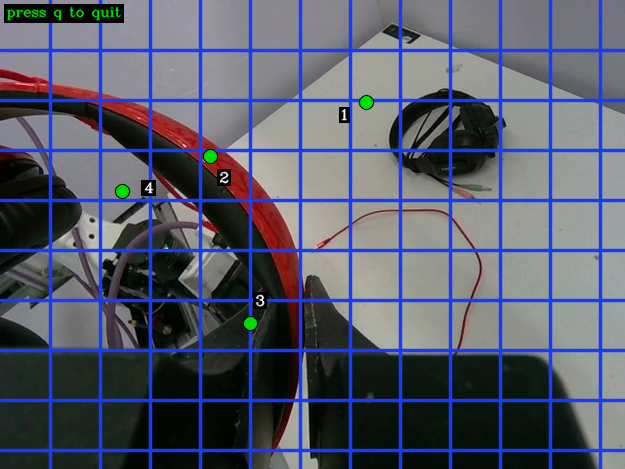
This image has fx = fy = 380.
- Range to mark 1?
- Roughly 820 millimeters
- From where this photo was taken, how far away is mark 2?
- Roughly 110 millimeters
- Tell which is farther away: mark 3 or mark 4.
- Mark 4
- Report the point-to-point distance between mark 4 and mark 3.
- Roughly 929 millimeters
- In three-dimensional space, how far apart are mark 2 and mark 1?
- Roughly 774 millimeters
